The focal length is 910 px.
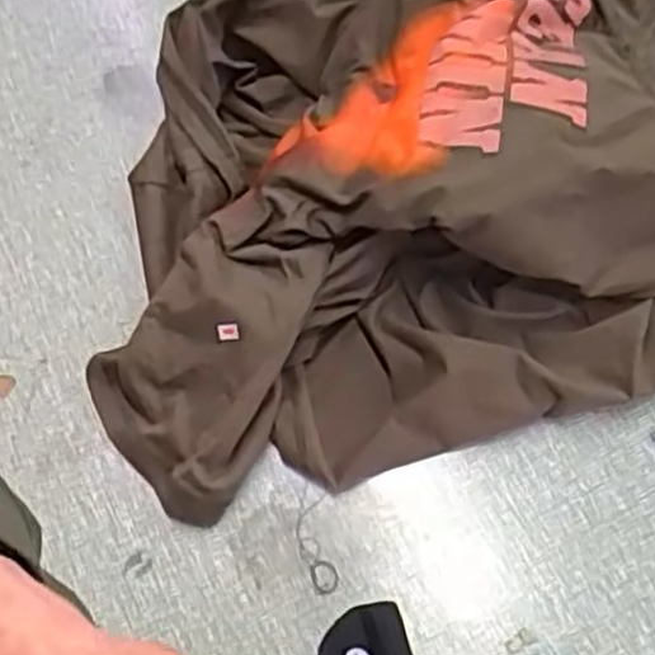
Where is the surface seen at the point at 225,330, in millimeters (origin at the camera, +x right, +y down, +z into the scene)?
(-65, 2, 586)

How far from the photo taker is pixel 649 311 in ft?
1.993

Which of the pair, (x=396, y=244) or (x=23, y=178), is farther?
(x=23, y=178)

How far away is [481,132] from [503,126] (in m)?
0.015

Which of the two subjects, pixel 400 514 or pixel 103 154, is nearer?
pixel 400 514

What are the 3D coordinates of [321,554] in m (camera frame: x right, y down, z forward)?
(-0.003, 0.143, 0.575)

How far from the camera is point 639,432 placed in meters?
0.589

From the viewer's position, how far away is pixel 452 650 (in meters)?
0.545

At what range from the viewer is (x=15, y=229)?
678mm

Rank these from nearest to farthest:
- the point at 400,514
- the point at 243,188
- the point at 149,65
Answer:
the point at 400,514 → the point at 243,188 → the point at 149,65

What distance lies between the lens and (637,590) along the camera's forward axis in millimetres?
554

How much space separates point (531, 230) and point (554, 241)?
18mm

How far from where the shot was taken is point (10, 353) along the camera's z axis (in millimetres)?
636

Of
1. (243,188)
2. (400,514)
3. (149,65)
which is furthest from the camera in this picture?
(149,65)

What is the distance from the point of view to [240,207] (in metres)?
0.634

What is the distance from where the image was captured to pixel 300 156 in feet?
2.071

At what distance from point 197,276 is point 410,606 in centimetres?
25.2

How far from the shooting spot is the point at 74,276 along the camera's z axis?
65.6cm

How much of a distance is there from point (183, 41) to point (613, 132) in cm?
32.8

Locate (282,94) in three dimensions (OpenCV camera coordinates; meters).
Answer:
(-0.033, -0.175, 0.685)

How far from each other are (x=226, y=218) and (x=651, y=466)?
32.9 centimetres

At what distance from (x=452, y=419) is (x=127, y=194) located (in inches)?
11.38
